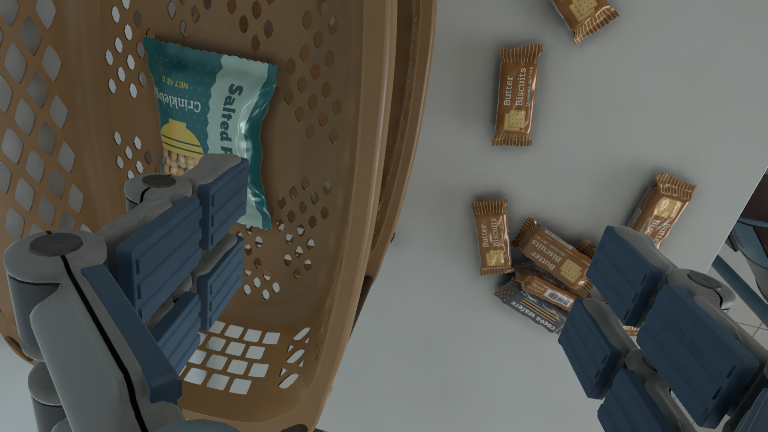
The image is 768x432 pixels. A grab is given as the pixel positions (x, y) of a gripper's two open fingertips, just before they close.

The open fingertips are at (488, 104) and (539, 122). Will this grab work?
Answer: Yes

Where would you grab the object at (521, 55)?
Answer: [[488, 95], [543, 95]]

